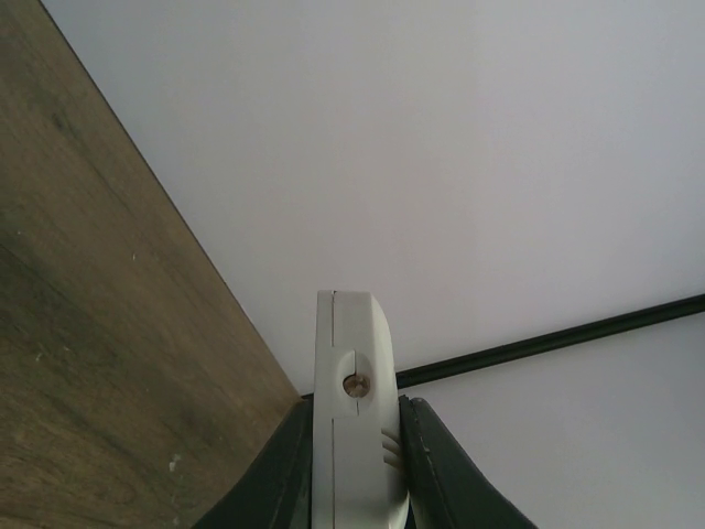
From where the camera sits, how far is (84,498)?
0.271 meters

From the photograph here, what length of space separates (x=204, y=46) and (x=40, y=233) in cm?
26.7

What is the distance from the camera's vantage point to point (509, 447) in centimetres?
84.6

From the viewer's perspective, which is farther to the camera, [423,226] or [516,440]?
[516,440]

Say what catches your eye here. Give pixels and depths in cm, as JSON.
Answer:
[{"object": "remote", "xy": [353, 430], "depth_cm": 8.0}]

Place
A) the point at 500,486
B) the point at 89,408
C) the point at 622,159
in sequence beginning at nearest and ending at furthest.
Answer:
the point at 89,408, the point at 622,159, the point at 500,486

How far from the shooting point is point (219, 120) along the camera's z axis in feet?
1.676

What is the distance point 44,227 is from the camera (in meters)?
0.299

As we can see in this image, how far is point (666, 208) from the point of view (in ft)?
2.477

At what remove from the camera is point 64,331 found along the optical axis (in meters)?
0.292

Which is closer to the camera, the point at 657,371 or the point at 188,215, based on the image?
the point at 188,215

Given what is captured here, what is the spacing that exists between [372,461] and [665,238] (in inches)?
37.17

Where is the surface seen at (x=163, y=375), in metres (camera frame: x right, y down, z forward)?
(-0.182, 0.101, 0.404)

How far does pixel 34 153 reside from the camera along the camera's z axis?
0.309 meters

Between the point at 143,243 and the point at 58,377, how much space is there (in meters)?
0.186

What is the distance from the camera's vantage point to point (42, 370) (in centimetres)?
26.5

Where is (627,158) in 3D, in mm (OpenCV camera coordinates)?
(417, -170, 658)

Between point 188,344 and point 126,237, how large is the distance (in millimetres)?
136
